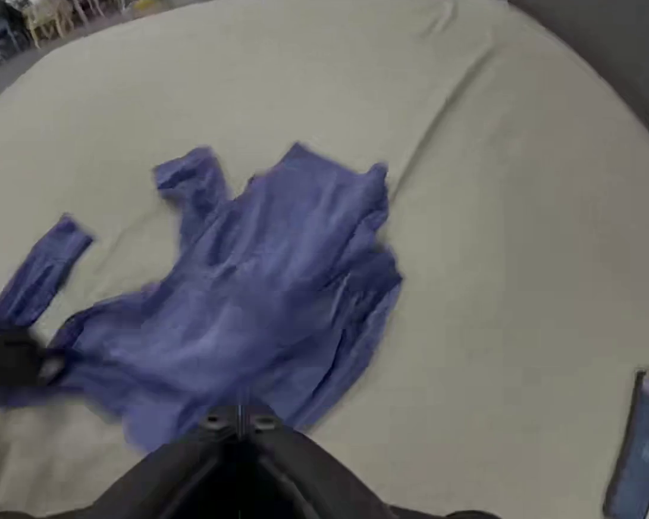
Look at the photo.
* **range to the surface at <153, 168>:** 0.424 metres
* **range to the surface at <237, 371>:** 0.262 metres
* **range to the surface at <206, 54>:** 0.652 metres
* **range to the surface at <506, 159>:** 0.422 metres
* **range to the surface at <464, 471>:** 0.228 metres
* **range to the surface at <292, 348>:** 0.278 metres
